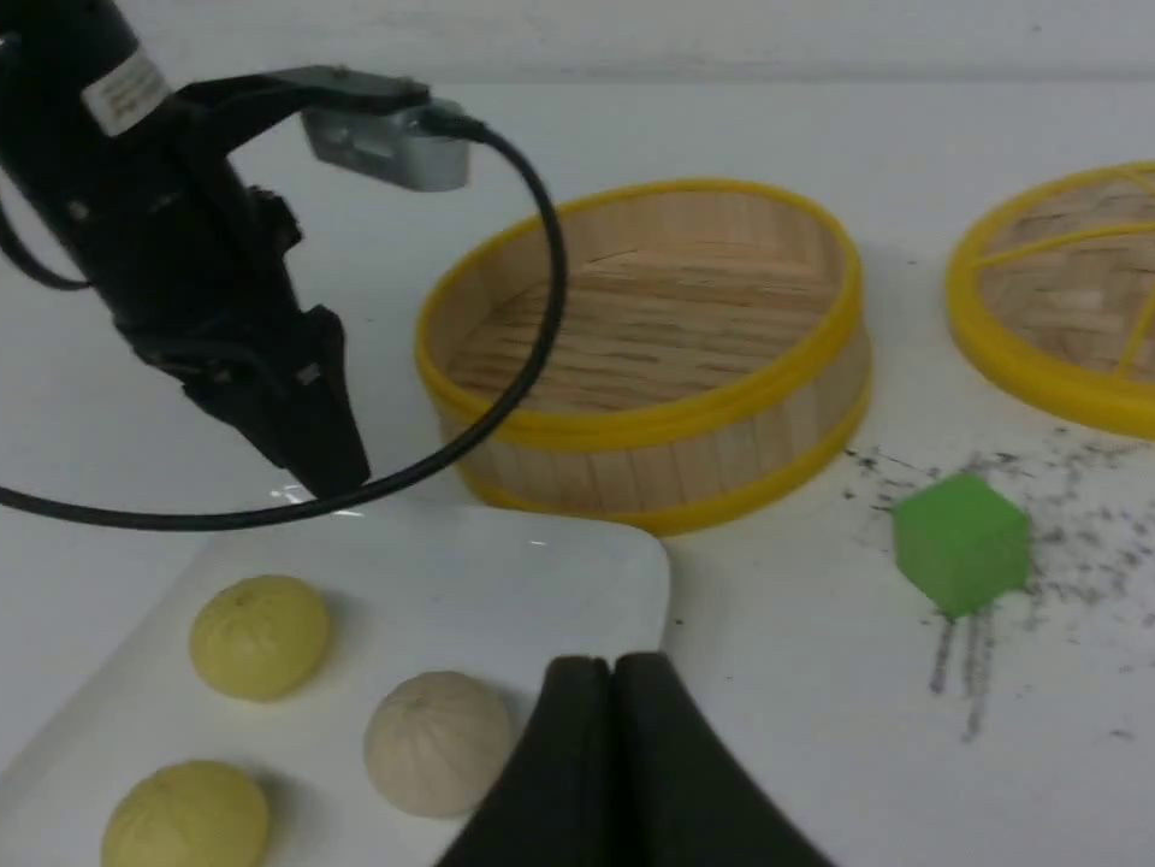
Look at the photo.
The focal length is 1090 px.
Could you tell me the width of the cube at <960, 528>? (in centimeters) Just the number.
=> 4.9
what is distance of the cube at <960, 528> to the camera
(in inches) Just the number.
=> 15.5
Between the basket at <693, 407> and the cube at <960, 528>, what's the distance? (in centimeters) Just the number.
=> 11.0
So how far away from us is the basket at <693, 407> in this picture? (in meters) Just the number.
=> 0.437
